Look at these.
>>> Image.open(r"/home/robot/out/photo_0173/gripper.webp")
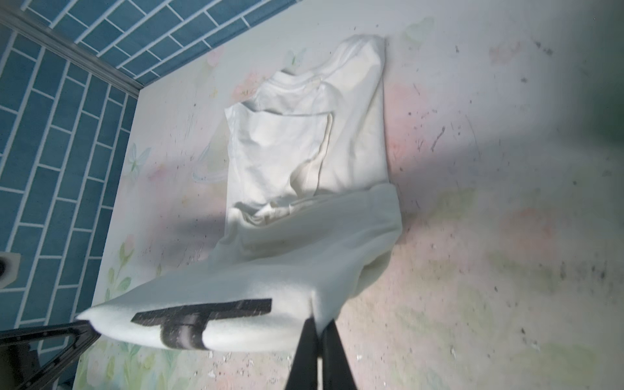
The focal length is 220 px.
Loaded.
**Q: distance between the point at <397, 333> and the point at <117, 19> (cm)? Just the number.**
76.7

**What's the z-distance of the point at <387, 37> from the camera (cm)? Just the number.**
30.6

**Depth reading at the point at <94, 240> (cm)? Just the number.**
56.1

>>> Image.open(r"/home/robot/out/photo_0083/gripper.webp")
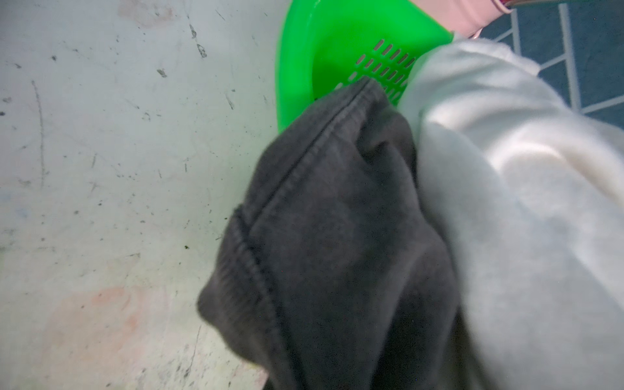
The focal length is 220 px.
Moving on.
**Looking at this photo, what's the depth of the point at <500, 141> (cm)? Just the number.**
6.7

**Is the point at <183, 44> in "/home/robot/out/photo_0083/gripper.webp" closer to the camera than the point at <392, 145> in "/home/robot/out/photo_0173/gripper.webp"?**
yes

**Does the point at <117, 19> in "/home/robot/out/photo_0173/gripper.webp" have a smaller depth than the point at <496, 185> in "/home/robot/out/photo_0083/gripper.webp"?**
no

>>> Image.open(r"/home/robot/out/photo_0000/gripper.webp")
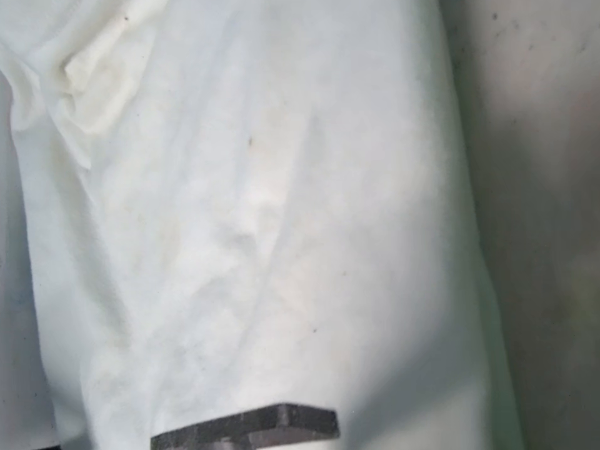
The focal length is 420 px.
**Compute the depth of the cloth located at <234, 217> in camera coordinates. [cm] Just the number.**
14.5

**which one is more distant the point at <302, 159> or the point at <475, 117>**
point at <302, 159>

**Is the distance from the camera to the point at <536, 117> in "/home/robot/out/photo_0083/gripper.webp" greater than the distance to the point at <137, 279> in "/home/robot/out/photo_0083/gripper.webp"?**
no

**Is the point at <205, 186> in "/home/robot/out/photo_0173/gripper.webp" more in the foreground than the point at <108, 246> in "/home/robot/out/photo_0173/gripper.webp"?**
yes

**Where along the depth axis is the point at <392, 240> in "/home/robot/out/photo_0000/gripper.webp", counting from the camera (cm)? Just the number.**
9.7

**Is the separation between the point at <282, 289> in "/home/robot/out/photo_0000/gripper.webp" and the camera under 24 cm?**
yes

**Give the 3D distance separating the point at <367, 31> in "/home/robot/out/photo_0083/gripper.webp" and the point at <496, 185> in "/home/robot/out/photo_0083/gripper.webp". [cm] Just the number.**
10.7

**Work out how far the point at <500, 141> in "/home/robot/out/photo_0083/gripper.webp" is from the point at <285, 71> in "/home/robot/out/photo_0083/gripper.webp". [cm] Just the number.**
7.3

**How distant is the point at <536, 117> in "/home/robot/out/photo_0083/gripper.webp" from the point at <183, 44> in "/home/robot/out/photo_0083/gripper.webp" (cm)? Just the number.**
19.8

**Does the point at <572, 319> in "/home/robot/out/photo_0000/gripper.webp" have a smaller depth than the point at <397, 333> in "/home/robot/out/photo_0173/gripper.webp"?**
yes

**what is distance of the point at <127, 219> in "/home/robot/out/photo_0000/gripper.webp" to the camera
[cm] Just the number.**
21.0

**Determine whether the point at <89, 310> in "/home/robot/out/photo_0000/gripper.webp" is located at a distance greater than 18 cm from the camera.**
yes

